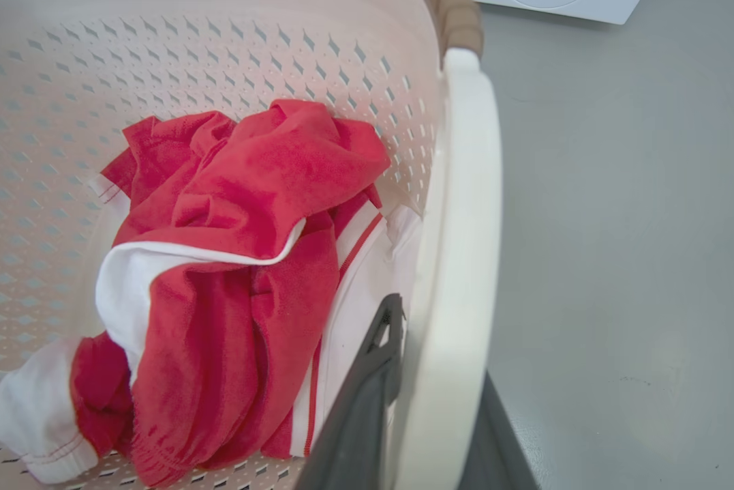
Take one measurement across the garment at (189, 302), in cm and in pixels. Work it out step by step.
Physical size ≈ 19.1 cm
Edges: (119, 451), (285, 100)
Apparent size = √((285 − 119)² + (451 − 100)²) = 388 px
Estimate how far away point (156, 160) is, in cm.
21.7
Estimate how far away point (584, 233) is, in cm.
21.9
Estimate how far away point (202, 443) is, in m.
0.146
